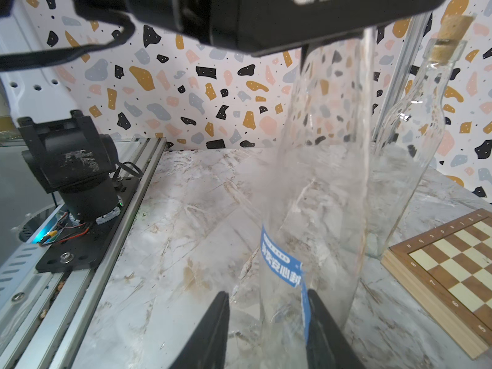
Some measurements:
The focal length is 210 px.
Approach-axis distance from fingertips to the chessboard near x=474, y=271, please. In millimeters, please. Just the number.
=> 129
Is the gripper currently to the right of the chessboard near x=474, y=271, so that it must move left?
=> no
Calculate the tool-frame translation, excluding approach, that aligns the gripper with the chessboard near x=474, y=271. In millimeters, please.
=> 265 to the right, 125 down
